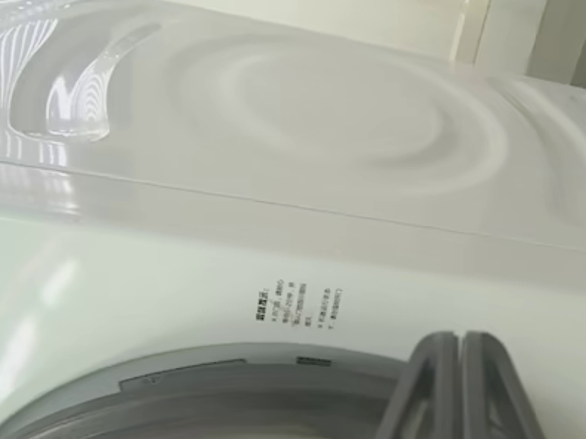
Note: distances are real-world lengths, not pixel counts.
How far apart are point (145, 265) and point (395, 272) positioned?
0.140 m

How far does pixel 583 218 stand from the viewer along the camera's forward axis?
1.696 ft

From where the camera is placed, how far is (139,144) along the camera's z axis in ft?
1.672

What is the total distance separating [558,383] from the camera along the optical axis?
0.447 meters

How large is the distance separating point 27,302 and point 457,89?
48.8 centimetres

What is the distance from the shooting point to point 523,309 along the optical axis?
0.425 meters

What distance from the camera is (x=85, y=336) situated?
1.477 feet

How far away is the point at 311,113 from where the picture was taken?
618 mm

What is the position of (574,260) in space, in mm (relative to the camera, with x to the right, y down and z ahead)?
(183, 26, 453)

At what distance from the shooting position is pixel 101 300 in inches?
17.29

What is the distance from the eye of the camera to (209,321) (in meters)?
0.443

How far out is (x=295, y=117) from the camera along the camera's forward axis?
605 millimetres

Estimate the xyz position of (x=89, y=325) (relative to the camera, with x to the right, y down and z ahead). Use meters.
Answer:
(-0.117, 0.063, 0.447)

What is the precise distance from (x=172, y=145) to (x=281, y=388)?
18.8 cm

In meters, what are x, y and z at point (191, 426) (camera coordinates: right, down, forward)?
(-0.060, 0.123, 0.438)

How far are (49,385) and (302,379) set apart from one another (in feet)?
0.516

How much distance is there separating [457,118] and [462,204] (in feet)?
0.625
